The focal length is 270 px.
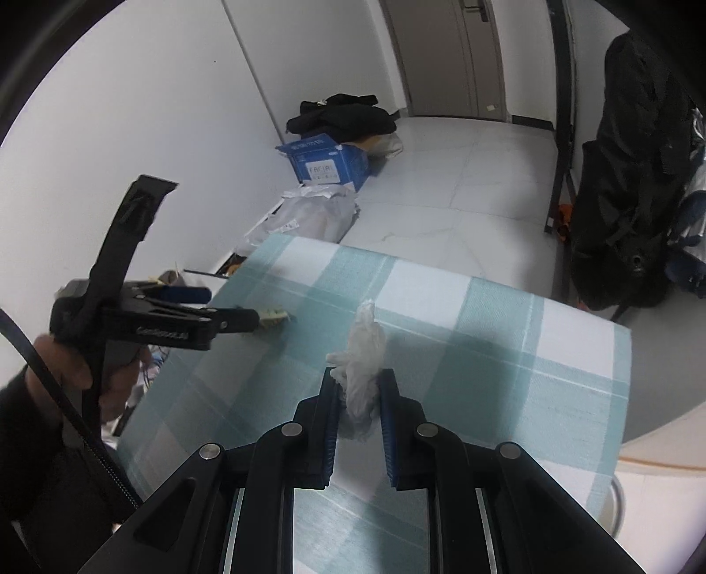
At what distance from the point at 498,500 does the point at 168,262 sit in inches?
40.85

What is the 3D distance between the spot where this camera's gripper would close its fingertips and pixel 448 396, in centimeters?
7.8

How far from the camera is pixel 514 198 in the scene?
0.913m

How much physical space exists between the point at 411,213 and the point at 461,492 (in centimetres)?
103.9

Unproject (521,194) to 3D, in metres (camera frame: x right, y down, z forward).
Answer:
(0.675, -0.469, 0.923)

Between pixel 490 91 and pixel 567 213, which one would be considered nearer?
pixel 567 213

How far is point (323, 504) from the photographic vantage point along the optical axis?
0.148 metres

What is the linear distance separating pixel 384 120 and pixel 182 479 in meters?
1.407

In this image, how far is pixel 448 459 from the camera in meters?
0.061

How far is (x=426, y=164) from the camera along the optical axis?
1.226 m

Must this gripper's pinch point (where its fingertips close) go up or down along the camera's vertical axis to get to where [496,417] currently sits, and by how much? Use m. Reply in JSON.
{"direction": "down", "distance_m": 0.037}

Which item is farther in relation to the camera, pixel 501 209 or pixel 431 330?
pixel 501 209

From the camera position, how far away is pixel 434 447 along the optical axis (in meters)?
0.067

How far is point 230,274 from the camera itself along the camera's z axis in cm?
92.1

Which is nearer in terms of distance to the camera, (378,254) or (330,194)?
(378,254)

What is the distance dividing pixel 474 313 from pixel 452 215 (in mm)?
839

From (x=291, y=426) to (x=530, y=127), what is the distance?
2274 millimetres

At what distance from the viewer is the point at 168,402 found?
0.743 ft

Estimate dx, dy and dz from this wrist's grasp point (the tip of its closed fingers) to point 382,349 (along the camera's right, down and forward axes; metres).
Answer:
(0.011, -0.014, 0.012)

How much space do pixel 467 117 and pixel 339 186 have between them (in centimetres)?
148.9

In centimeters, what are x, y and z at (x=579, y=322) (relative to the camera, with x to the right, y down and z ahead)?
(17.8, 1.3, 16.8)

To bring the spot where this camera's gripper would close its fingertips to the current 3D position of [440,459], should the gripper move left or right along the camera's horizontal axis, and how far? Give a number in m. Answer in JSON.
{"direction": "right", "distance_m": 0.020}

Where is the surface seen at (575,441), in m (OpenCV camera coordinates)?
(0.144, 0.091, 0.122)

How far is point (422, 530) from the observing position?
123 millimetres

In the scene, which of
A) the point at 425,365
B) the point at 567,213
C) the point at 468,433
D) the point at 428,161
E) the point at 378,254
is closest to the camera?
the point at 468,433

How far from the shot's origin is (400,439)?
0.244ft

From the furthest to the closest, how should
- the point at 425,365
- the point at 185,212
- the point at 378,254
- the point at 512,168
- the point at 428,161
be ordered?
the point at 428,161
the point at 512,168
the point at 185,212
the point at 378,254
the point at 425,365
